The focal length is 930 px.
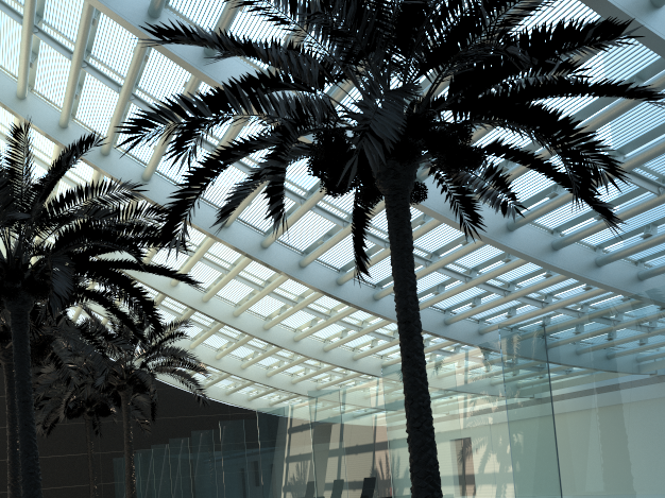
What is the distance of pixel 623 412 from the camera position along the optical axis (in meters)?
7.68

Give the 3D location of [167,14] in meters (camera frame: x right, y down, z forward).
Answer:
(-2.48, -3.49, 15.01)

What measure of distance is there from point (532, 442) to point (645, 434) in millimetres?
1340

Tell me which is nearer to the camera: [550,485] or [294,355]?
[550,485]

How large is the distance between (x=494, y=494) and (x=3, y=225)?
7.54 metres

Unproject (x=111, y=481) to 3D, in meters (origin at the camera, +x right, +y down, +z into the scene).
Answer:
(-8.83, 9.23, 36.55)

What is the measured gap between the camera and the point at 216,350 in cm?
3271

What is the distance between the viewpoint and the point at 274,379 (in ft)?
109

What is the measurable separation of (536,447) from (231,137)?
397 inches

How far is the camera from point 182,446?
79.3 feet

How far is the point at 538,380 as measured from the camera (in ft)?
28.5

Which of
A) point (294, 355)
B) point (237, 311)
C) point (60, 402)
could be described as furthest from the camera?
point (60, 402)

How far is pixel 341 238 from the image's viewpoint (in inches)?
749

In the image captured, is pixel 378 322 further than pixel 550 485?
Yes

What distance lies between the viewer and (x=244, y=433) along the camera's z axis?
19.0 meters

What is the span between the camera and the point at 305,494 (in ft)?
50.7

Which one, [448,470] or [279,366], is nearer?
[448,470]

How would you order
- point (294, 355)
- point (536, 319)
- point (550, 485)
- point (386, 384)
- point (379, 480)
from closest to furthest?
point (550, 485), point (386, 384), point (379, 480), point (536, 319), point (294, 355)

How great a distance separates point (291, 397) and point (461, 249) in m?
19.8

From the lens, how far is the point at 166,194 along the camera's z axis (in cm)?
2067

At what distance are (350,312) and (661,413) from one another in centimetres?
1615

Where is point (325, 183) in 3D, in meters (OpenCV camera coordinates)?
(-0.06, -0.64, 9.50)

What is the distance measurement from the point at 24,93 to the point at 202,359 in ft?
47.0
